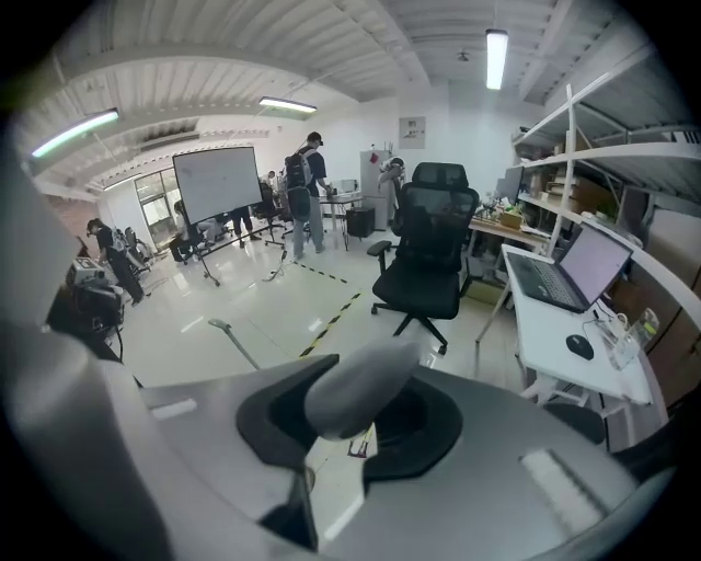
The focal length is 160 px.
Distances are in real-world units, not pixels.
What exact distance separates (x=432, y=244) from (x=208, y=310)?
231.1cm

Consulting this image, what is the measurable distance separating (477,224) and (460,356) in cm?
104.6

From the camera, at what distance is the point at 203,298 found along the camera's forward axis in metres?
1.686

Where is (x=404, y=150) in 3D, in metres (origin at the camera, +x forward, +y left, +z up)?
(2.580, -0.967, 2.367)

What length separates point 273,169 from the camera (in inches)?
185.80

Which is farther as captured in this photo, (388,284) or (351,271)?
(351,271)

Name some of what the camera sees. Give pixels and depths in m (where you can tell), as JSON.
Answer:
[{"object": "grey broom handle", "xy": [358, 387]}, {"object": "white worktop", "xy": [559, 335]}, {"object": "open laptop", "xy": [569, 274]}, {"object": "whiteboard", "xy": [218, 181], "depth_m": 1.703}, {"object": "mouse", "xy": [577, 346]}, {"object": "black office chair", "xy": [428, 258], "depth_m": 1.149}]

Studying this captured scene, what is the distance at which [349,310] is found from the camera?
1.466m

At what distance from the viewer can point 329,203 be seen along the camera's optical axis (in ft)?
7.453

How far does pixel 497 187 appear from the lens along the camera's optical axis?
1.874 metres

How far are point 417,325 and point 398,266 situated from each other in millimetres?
525

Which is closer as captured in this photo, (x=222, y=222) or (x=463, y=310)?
(x=463, y=310)

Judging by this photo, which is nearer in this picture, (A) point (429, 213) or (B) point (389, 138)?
(A) point (429, 213)

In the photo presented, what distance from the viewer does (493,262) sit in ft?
6.583

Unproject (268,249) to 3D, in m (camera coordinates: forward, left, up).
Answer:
(2.828, 1.543, 0.512)

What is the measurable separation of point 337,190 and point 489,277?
2.868 meters

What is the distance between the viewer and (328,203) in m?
2.286

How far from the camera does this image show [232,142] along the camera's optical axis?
12.198 ft
